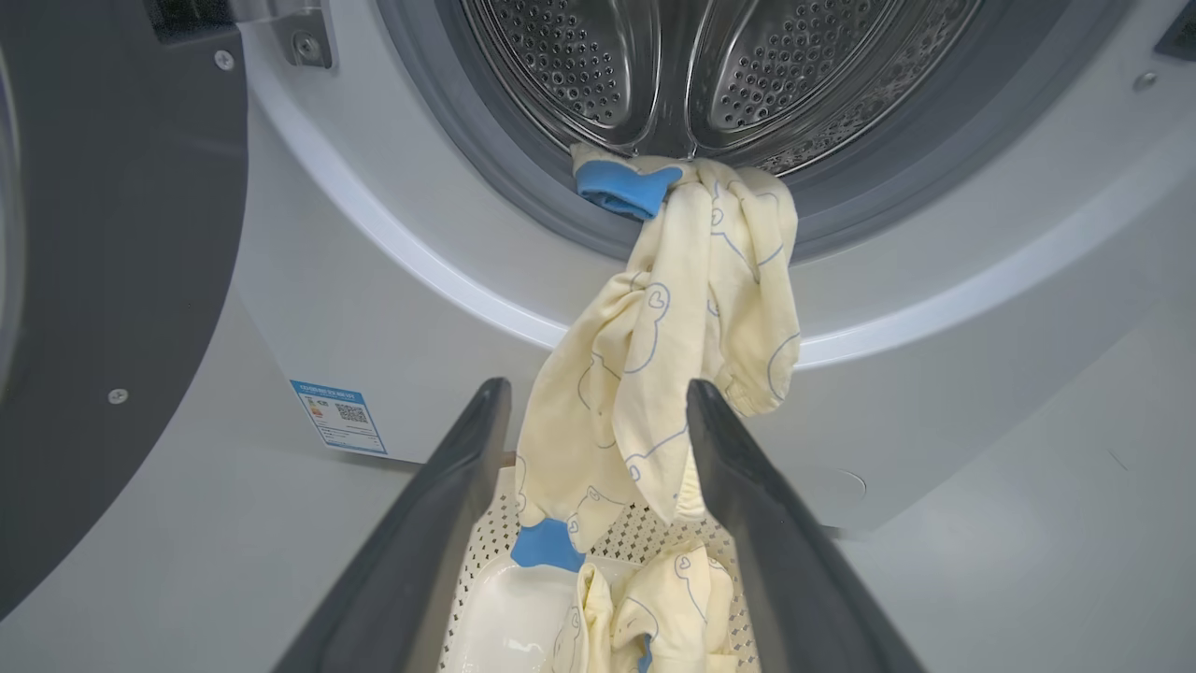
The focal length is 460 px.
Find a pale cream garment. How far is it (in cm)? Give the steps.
Position in the image: (675, 596)
Opposite edges: (569, 607), (730, 607)
Apparent span = 730 - 569 = 161 px
Real span ≈ 13.2 cm
Depth = focal length × real span / apparent span = 460 × 13.2 / 161 = 37.7 cm
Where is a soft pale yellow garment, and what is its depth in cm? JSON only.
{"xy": [691, 319], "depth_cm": 24.2}
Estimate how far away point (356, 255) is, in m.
0.27
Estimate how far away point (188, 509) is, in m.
0.41
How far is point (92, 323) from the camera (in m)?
0.17
